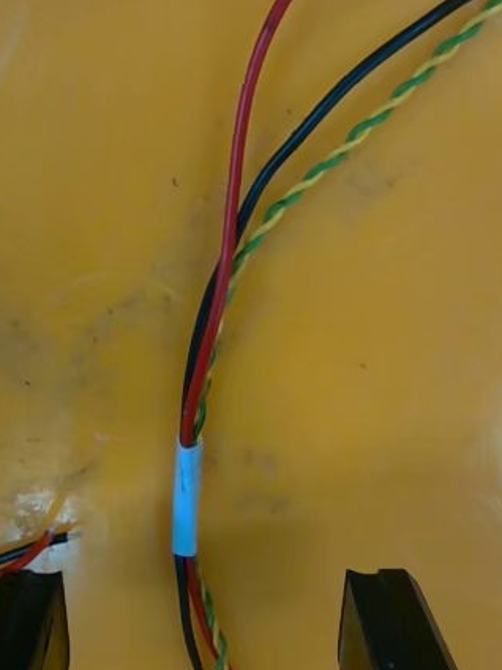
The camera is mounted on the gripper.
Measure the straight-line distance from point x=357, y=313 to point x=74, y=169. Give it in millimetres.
54mm
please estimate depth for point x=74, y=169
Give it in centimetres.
9.8cm
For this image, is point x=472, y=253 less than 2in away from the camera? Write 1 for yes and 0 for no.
0
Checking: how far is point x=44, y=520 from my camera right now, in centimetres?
12.5cm
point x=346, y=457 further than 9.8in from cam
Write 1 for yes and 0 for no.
0
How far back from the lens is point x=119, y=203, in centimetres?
10.1cm
